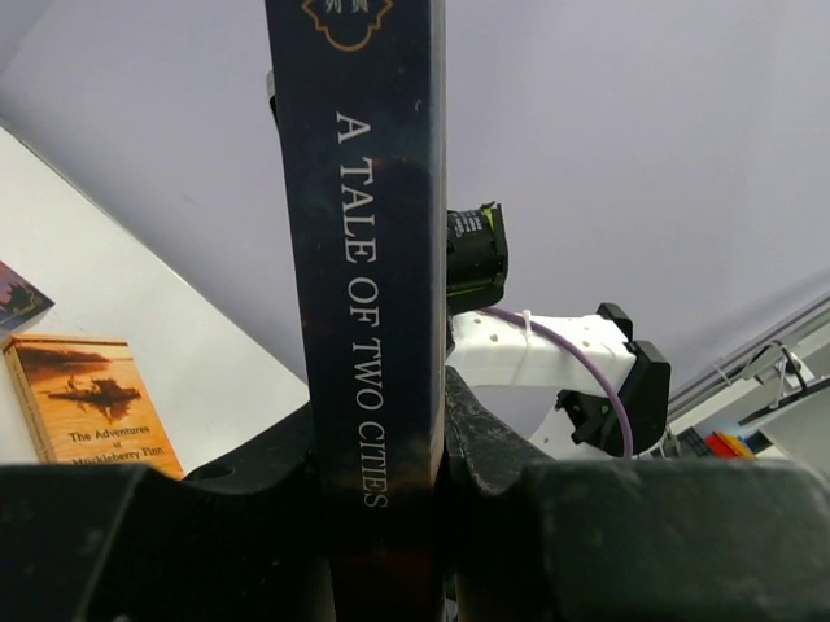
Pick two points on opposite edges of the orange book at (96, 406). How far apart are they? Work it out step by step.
Physical span ≈ 10.8 cm
Edges: (31, 433), (145, 387)
Span in pixels = √((145 - 31)² + (433 - 387)²) = 123 px
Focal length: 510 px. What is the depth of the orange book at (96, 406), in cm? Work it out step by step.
Depth = focal length × physical span / span in pixels = 510 × 10.8 / 123 = 44.8 cm
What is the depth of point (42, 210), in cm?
57.6
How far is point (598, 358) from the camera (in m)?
0.432
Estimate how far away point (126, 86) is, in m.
0.655
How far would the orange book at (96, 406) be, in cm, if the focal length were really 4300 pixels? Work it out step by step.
Depth = focal length × physical span / span in pixels = 4300 × 10.8 / 123 = 377.6 cm
